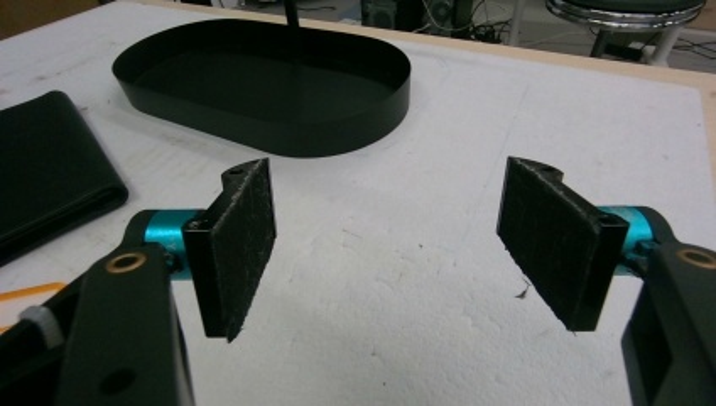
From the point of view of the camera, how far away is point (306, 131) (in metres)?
0.251

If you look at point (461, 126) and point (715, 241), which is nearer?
point (715, 241)

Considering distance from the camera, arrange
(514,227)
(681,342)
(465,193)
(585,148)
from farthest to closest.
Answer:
1. (585,148)
2. (465,193)
3. (514,227)
4. (681,342)

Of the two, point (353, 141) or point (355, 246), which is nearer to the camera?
point (355, 246)

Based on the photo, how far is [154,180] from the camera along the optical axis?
0.263 meters

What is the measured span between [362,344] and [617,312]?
11.9 centimetres

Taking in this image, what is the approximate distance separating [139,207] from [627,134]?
13.56 inches

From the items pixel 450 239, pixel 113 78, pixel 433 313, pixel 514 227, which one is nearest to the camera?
pixel 514 227

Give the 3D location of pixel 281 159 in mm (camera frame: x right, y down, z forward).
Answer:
(-56, -31, 270)

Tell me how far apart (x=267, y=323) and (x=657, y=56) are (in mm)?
1869

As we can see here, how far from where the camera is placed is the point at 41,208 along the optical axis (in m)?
0.223

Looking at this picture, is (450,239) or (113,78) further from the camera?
(113,78)

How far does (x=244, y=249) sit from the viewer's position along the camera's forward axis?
86 millimetres

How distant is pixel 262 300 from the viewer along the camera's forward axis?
18.7 centimetres

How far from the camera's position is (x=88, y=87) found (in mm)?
383

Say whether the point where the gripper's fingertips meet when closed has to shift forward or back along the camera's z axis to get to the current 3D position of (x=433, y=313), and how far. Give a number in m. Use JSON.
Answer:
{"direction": "forward", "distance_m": 0.063}

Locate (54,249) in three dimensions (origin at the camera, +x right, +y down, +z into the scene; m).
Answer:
(-0.185, 0.029, 0.222)

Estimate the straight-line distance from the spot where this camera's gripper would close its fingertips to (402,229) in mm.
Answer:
104

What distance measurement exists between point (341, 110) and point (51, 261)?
223 mm

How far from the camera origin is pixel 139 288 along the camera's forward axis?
62 millimetres

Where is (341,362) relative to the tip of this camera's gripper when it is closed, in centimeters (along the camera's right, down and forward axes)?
(-1.6, 6.4, 5.0)

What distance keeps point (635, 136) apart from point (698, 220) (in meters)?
0.081

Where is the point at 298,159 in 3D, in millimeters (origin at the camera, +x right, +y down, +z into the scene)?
(-44, -31, 268)

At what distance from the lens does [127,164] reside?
0.915 ft

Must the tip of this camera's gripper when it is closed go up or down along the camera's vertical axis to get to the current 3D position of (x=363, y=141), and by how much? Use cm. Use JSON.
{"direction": "up", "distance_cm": 5.1}

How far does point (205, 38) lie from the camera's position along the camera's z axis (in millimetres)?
418

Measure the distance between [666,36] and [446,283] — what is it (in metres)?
1.805
